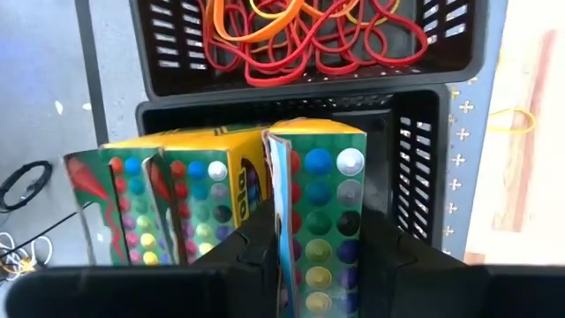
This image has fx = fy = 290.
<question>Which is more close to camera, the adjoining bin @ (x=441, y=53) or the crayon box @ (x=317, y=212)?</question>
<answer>The crayon box sits closer.</answer>
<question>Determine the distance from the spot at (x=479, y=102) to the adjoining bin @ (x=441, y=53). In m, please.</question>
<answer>roughly 0.051 meters</answer>
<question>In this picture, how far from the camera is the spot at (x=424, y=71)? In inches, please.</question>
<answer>The depth is 4.9 inches.</answer>
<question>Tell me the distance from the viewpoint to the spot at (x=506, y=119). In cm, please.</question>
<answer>Looks like 28.0 centimeters.</answer>
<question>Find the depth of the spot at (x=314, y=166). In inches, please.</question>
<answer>The camera is 3.0 inches from the spot at (x=314, y=166).</answer>
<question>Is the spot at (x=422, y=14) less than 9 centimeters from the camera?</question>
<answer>No.</answer>
